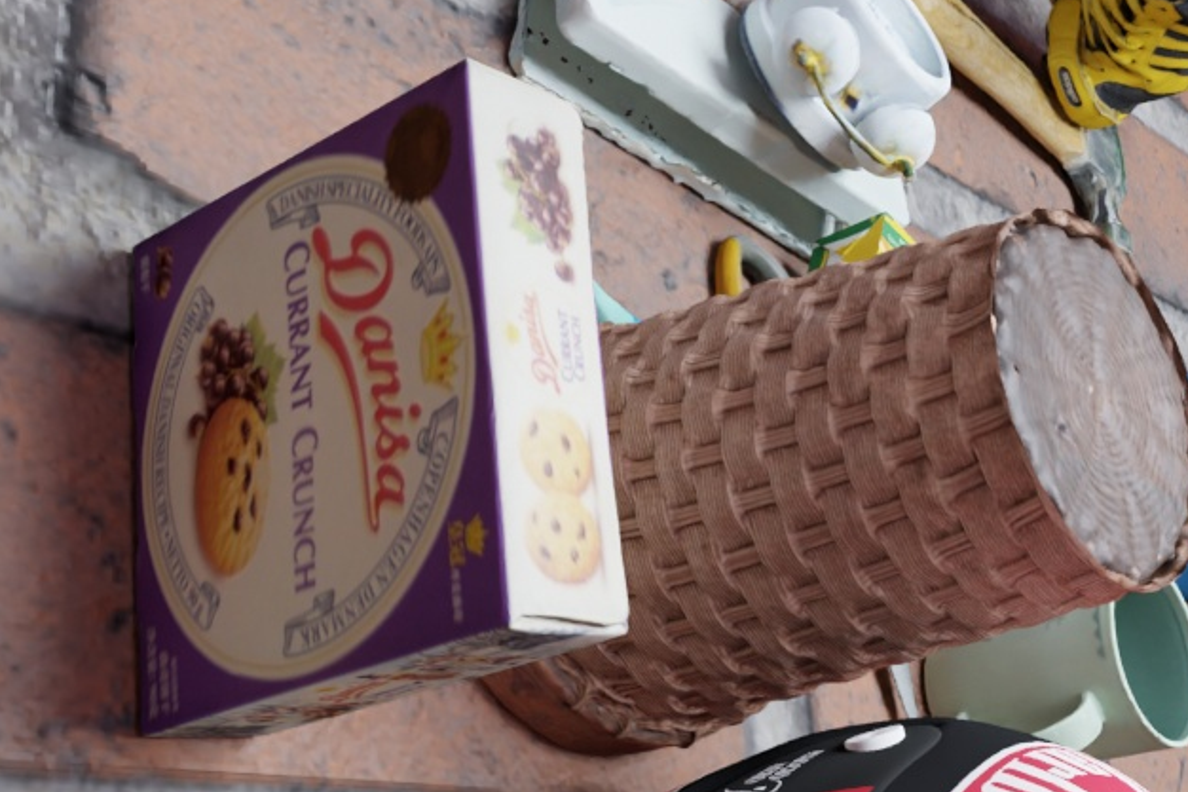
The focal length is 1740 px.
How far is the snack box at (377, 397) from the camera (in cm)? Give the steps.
Edges: (386, 102), (386, 700)
Real size ~ 15.7 cm
Size in the image = 700 - 102 = 598 px
Distance = focal length * real size / size in the image = 1740 * 15.7 / 598 = 45.7 cm
